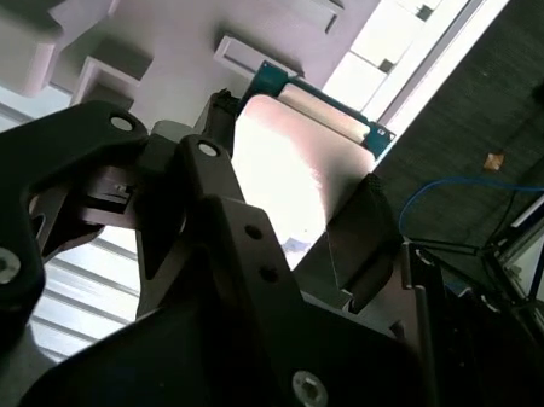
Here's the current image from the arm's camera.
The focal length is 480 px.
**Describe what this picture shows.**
A black robotic gripper reaches towards a teal board and a pale, shiny flat piece, with a light grey fixture, a ribbed metal surface and a dark floor with a blue cable around them.

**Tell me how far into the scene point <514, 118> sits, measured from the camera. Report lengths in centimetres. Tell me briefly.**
I'd estimate 123.1 cm.

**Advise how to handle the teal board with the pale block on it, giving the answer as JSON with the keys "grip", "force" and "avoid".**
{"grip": "hold it by its opposite edges", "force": "gentle", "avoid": "bending the board or scraping its surface"}

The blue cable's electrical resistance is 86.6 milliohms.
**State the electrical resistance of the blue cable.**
86.6 milliohms

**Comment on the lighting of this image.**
High contrast, with overexposed highlights and dark shadows.

